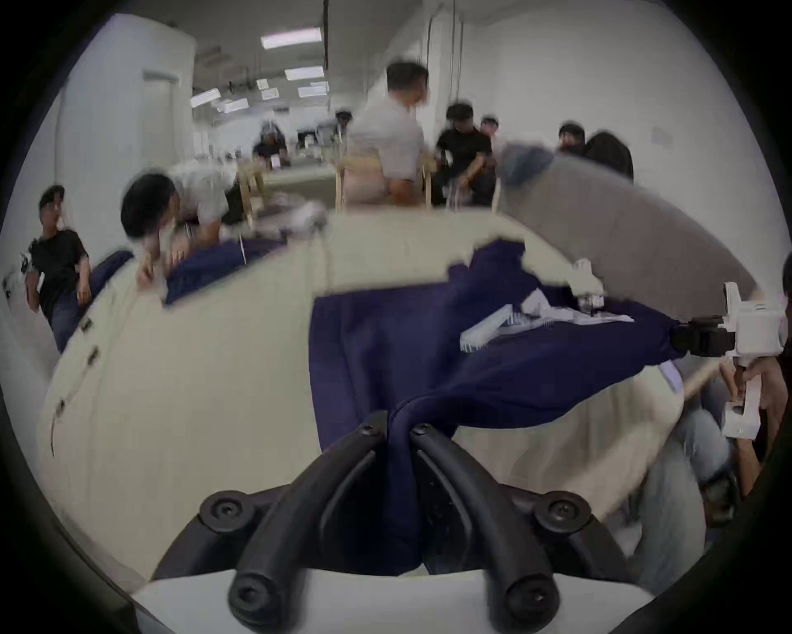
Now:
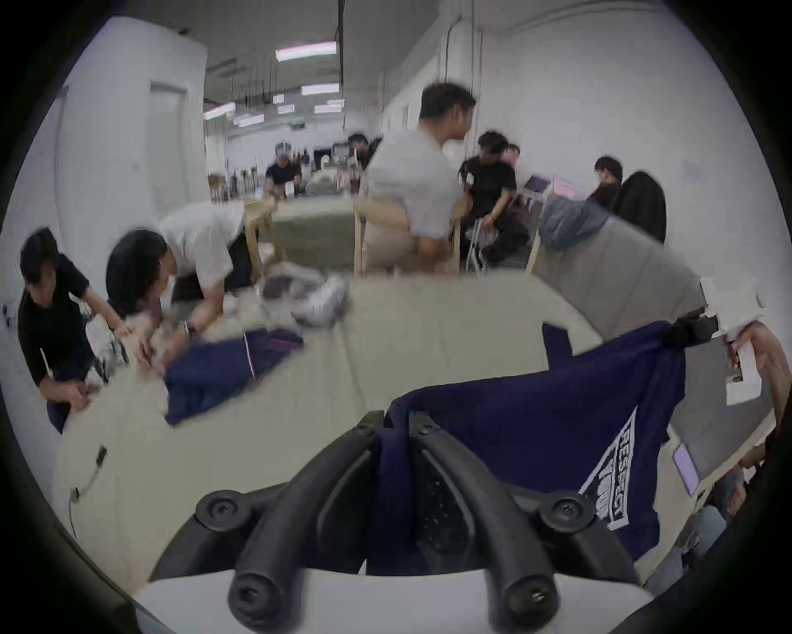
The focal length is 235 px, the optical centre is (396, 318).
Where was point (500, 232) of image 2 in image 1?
[474, 191]
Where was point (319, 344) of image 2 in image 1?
[302, 246]
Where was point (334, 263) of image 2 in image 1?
hidden
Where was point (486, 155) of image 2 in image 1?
[458, 122]
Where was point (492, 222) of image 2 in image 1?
[467, 183]
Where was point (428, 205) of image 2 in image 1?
[397, 151]
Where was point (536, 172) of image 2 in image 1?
[511, 140]
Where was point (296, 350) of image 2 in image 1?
[281, 248]
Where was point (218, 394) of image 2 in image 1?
[213, 281]
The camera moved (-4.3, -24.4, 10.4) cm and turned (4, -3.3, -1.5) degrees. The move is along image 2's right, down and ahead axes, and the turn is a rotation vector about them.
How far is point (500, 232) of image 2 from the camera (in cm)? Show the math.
Match in image 1: (474, 191)
Lens distortion: too large to triangulate
Depth by eye ≈ 180.2 cm
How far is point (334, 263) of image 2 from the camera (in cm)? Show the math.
Match in image 1: hidden, so can't triangulate
Depth by eye ≈ 184.3 cm
